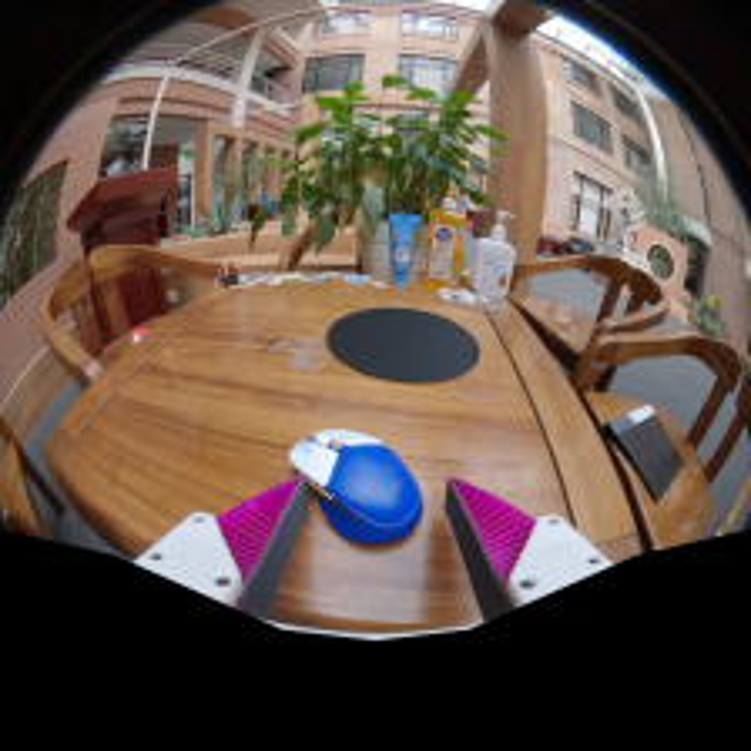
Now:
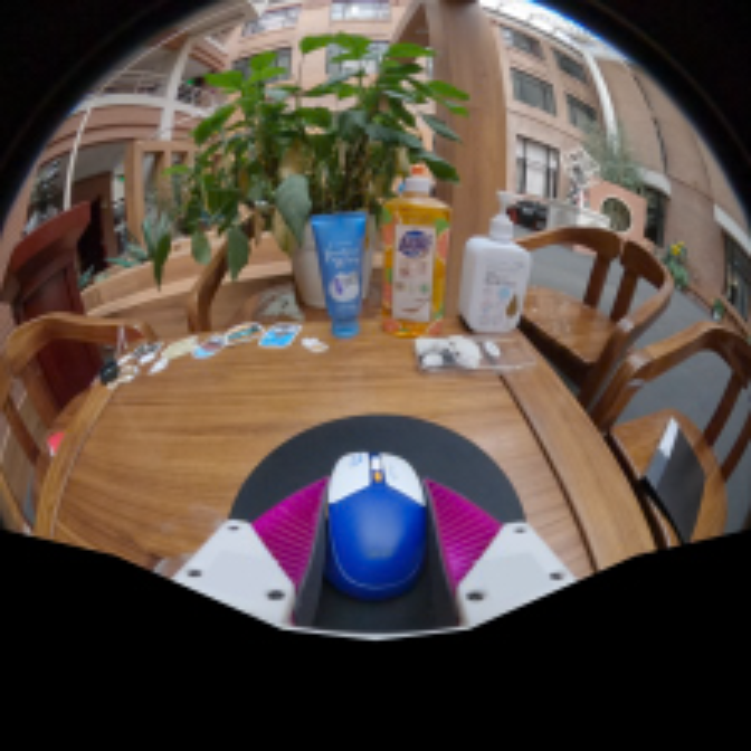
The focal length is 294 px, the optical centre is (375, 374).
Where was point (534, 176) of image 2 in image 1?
[588, 214]
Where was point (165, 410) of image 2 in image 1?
[285, 297]
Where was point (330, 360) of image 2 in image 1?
[388, 292]
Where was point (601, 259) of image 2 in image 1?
[613, 285]
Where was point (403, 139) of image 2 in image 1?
[453, 172]
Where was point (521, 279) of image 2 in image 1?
[508, 264]
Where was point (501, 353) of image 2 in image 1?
[488, 301]
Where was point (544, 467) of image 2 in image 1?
[497, 341]
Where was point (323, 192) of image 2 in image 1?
[392, 201]
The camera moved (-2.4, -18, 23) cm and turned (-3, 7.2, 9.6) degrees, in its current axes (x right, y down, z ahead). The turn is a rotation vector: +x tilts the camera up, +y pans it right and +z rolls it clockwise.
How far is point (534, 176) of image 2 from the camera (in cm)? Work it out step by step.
In image 1: (588, 214)
Lens distortion: too large to triangulate
Depth by eye ≈ 462.3 cm
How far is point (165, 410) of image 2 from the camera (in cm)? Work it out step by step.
In image 1: (285, 297)
Lens distortion: too large to triangulate
Depth by eye ≈ 26.8 cm
